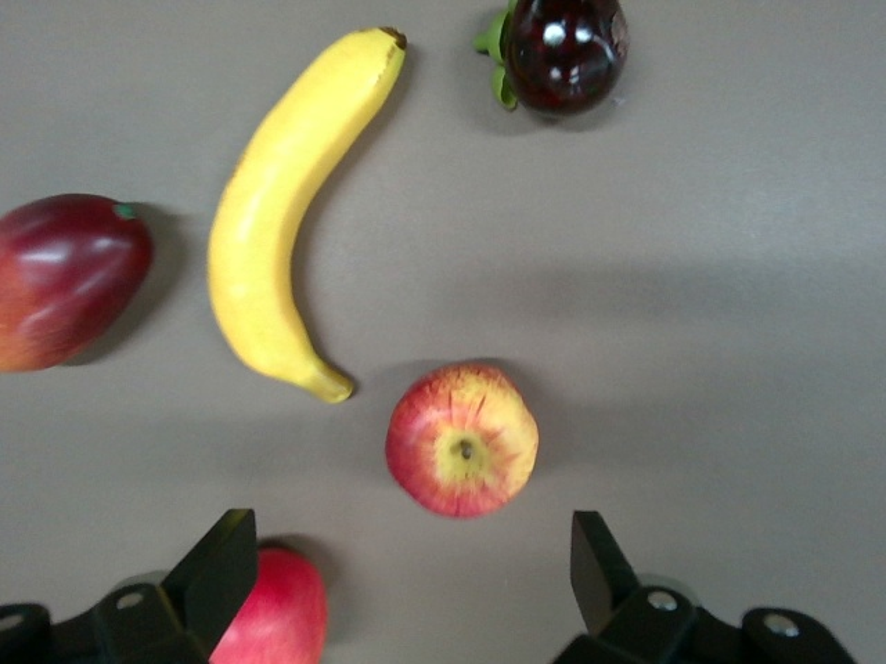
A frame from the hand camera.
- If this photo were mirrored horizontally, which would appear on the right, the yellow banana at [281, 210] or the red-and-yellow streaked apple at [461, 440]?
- the yellow banana
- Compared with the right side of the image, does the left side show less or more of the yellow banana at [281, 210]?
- more
